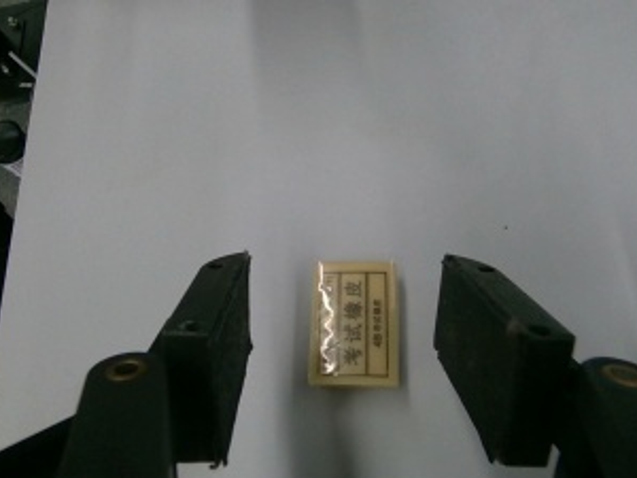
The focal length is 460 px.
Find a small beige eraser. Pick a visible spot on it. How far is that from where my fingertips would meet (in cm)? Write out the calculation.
Where the fingertips would meet: at (334, 290), depth ≈ 11.2 cm
Small beige eraser: at (353, 343), depth ≈ 11.8 cm
Ahead = object depth − fingertip depth = 11.8 − 11.2 = 0.6 cm
Right of the fingertips ≈ 0.5 cm
Down from the fingertips ≈ 1.4 cm
Total distance = √(ahead² + right² + down²) = √(0.6² + 0.5² + 1.4²) = 1.6 cm
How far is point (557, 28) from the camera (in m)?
0.154
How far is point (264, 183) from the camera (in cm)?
15.1
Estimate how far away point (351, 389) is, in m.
0.126
